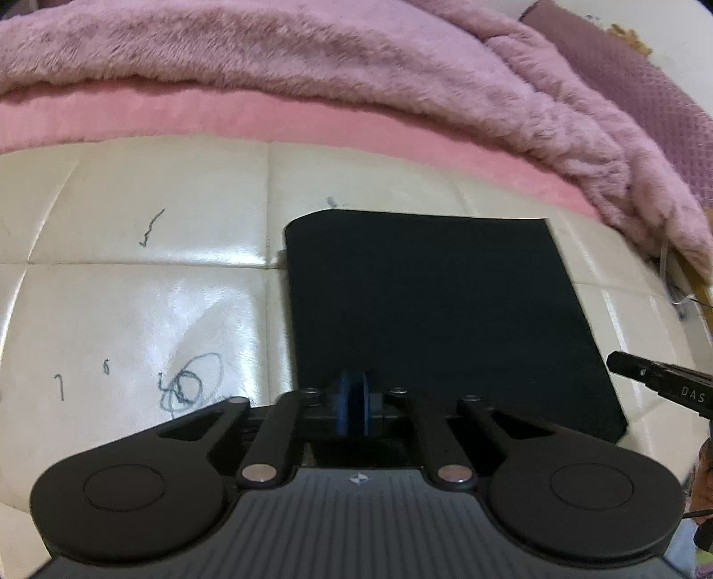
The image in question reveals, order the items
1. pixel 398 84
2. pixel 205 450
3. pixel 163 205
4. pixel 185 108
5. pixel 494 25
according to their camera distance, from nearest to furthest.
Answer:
pixel 205 450, pixel 163 205, pixel 185 108, pixel 398 84, pixel 494 25

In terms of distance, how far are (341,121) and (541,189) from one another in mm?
336

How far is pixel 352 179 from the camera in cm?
32.1

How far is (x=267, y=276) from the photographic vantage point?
0.744 ft

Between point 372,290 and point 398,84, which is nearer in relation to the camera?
point 372,290

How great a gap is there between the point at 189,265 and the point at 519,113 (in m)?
0.48

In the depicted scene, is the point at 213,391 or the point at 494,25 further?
the point at 494,25

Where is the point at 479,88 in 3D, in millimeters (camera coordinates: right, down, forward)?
(167, -297, 386)

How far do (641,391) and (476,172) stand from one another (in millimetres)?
372

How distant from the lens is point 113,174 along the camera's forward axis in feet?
0.76

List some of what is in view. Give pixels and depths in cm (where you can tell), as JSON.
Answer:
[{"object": "fluffy pink blanket", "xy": [357, 67], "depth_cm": 33.7}, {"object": "pink sheet", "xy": [223, 120], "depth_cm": 31.2}, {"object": "black pants", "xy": [428, 312], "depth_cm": 21.2}, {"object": "purple pillow", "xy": [646, 89]}]

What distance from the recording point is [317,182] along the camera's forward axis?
1.001 feet

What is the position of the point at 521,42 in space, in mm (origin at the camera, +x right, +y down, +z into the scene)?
(592, -950, 862)

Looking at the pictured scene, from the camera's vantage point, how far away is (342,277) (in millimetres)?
209

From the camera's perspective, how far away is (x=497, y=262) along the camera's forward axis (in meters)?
0.26

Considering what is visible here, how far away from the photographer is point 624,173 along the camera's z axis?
46.3 cm

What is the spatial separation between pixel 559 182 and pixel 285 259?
53.6cm

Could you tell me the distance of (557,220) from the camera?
16.74 inches
